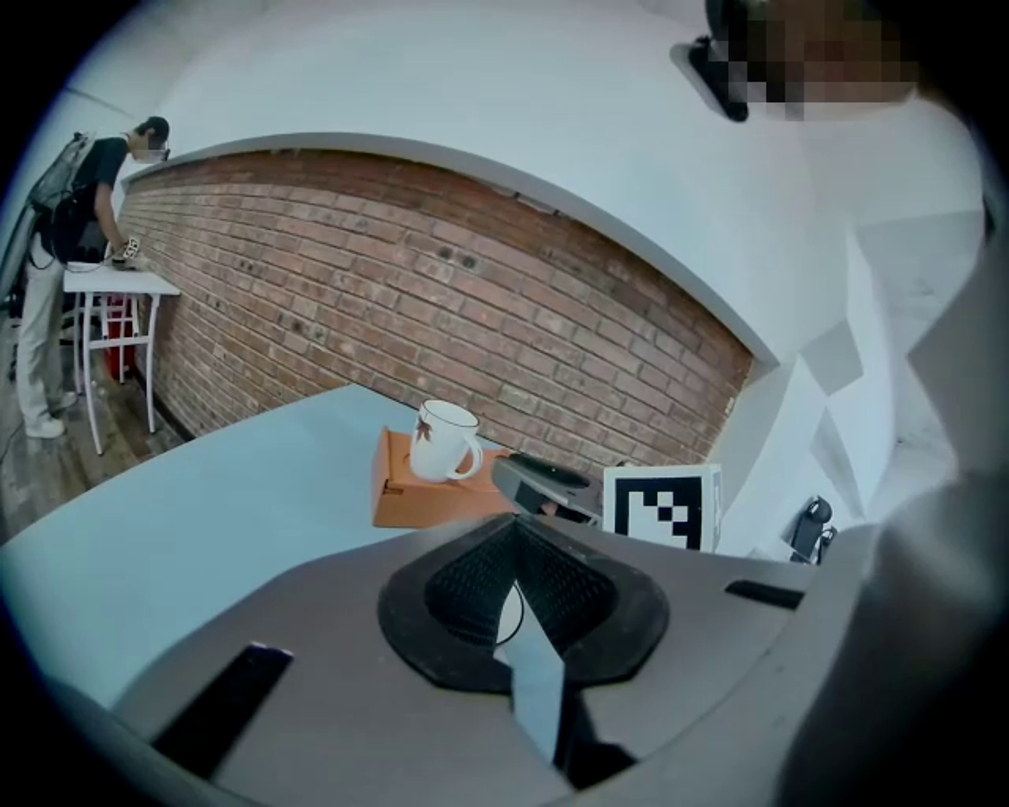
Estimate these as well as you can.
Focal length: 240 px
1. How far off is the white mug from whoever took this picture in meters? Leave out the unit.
0.260
